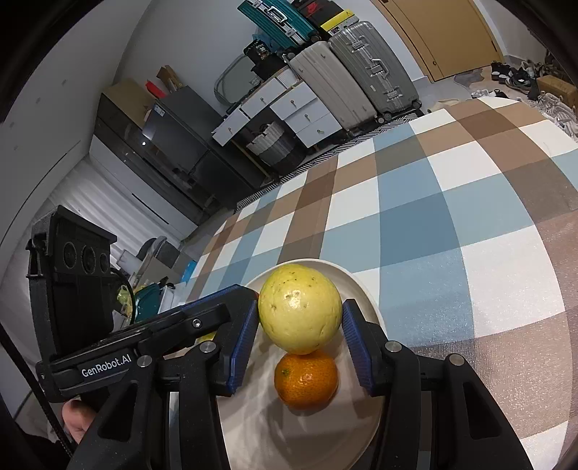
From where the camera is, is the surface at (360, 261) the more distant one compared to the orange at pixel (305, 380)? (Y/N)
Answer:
Y
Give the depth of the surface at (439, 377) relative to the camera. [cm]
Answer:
6.1 cm
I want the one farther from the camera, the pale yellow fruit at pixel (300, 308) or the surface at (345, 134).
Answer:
The surface at (345, 134)
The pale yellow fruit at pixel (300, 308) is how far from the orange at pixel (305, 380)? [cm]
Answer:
4.5 cm
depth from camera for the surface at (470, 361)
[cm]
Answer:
8.4 cm
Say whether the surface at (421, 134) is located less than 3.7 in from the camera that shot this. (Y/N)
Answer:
N
